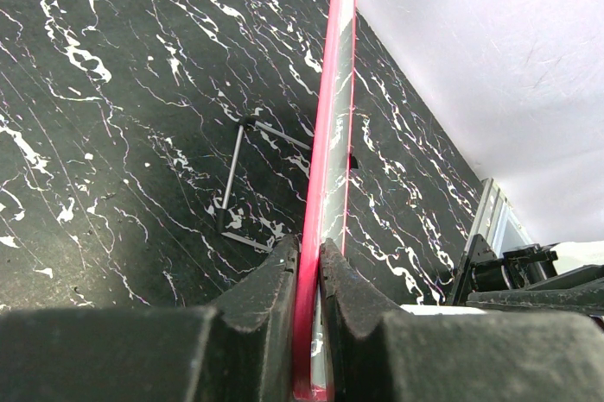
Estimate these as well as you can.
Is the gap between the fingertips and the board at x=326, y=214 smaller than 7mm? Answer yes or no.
No
